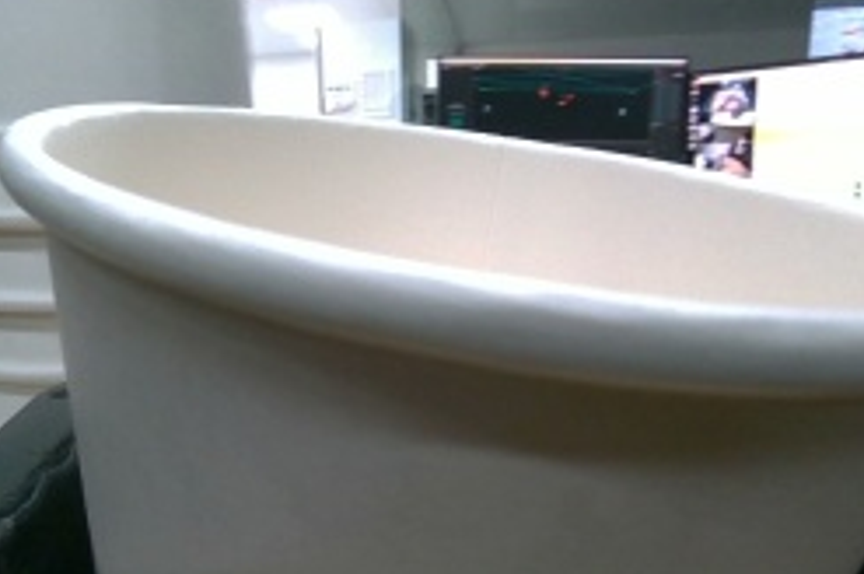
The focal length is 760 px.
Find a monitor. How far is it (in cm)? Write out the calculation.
Pixel: (596, 103)
Edge pixels: (438, 110), (683, 110)
Span in pixels = 683 - 438 = 245 px
True span: about 59.4 cm
Distance = focal length * true span / span in pixels = 760 * 59.4 / 245 = 184.3 cm
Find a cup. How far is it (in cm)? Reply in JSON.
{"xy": [519, 393], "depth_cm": 4.2}
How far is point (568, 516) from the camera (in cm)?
4.6
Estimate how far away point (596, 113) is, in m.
1.818
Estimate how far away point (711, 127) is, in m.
1.833
